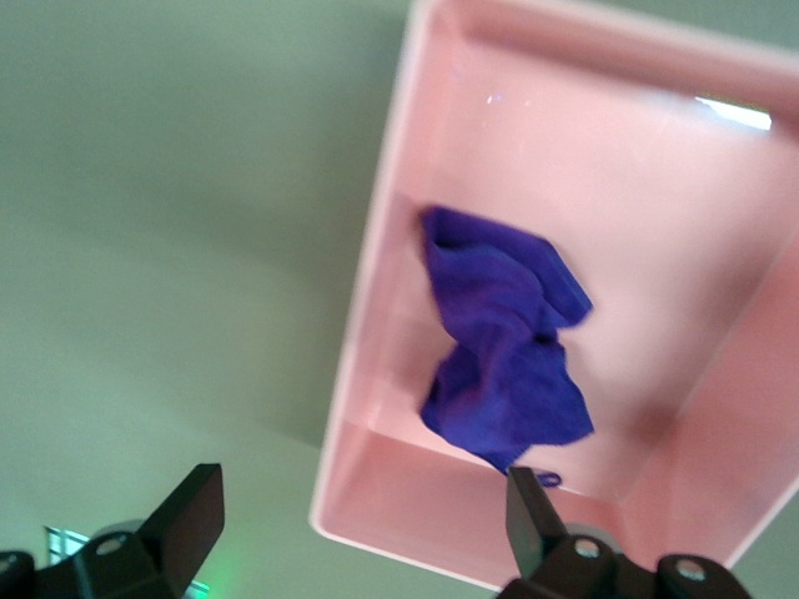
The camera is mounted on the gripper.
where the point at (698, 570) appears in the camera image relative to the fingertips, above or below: below
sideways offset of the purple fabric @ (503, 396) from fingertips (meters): right by 0.072
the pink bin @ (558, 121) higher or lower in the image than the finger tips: higher
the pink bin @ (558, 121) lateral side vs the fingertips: right
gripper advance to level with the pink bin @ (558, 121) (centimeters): 13.4
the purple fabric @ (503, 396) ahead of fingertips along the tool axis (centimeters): 12.2
